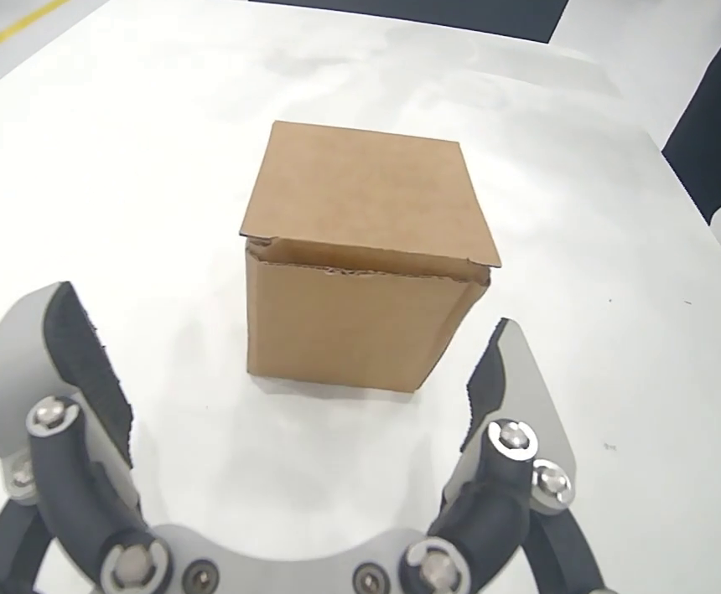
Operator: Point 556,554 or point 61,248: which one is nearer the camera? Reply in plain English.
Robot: In the depth comparison of point 556,554 and point 61,248, the closer one is point 556,554.
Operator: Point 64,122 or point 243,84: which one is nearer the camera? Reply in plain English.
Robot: In the depth comparison of point 64,122 and point 243,84, the closer one is point 64,122.
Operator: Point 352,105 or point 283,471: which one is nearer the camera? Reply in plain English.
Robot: In the depth comparison of point 352,105 and point 283,471, the closer one is point 283,471.
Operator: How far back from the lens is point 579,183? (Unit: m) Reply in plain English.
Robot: In this image, the depth of point 579,183 is roughly 0.332 m.
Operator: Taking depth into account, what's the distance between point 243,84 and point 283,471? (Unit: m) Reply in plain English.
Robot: Point 243,84 and point 283,471 are 0.337 m apart.
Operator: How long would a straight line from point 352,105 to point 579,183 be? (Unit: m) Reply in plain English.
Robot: Taking depth into account, point 352,105 and point 579,183 are 0.192 m apart.
